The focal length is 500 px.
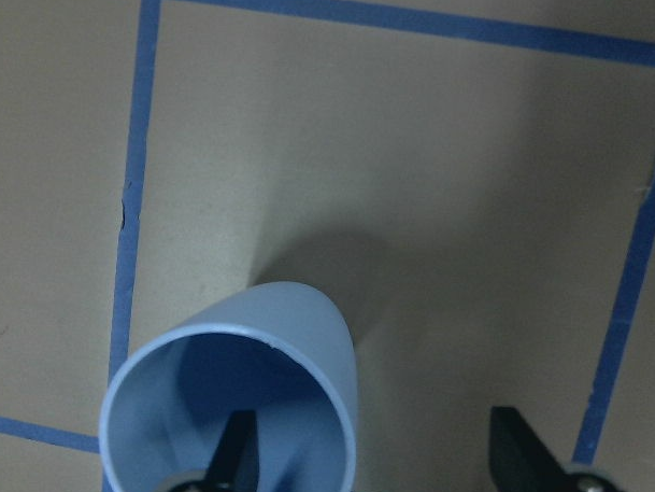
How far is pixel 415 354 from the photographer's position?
24.0cm

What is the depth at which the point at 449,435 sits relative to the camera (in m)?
0.25

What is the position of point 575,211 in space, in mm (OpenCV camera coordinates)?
(110, -15, 220)

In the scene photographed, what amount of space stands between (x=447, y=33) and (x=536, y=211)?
0.09 m

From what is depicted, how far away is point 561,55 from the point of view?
0.689 ft

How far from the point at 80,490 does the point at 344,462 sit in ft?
0.65

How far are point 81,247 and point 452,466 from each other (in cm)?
21.7

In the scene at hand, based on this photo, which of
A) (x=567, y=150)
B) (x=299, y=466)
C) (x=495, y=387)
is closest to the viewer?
(x=299, y=466)

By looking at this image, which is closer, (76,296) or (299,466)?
(299,466)

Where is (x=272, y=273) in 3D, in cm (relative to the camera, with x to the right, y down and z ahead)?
(-2.7, 1.4, 24.2)

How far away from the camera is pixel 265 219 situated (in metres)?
0.24

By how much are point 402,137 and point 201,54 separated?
9.9 centimetres

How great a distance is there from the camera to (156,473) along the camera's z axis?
0.544 ft

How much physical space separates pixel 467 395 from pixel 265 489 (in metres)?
0.11

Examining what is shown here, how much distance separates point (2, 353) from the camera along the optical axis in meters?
0.27

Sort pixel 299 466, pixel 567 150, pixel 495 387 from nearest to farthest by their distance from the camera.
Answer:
1. pixel 299 466
2. pixel 567 150
3. pixel 495 387

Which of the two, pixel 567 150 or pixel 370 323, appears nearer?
pixel 567 150

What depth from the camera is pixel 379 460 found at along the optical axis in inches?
9.94

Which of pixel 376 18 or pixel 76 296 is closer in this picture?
pixel 376 18

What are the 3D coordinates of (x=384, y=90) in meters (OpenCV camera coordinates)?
(0.025, -0.069, 0.221)

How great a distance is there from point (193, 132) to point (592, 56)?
17.8cm

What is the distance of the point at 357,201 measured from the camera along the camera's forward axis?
0.23 meters

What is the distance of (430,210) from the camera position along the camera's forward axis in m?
0.23
